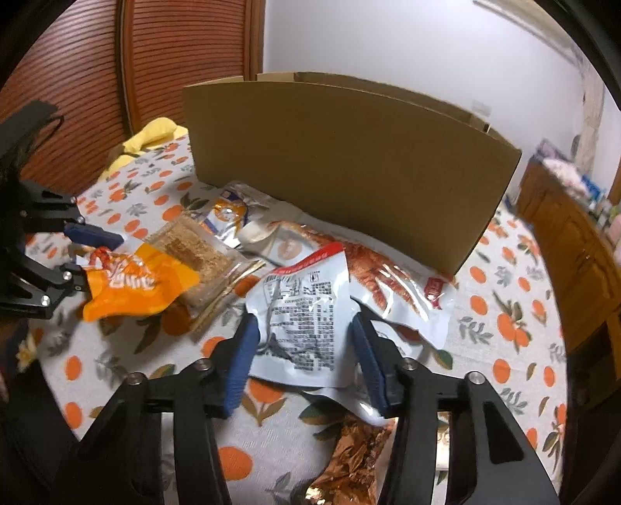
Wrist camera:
The surface at (115, 334) has a depth from the camera of 12.6 centimeters.
The camera's distance to the cardboard box seen at (349, 163) is greater than its distance to the white packet seen at (307, 311) by 4.2 centimeters.
From the cardboard box seen at (349, 163) to the surface at (115, 334) it is 21.4 centimeters.
The surface at (287, 78) and the surface at (129, 363) differ in depth, and the closer of them is the surface at (129, 363).
The surface at (404, 401) is at a depth of 6.2 centimeters.
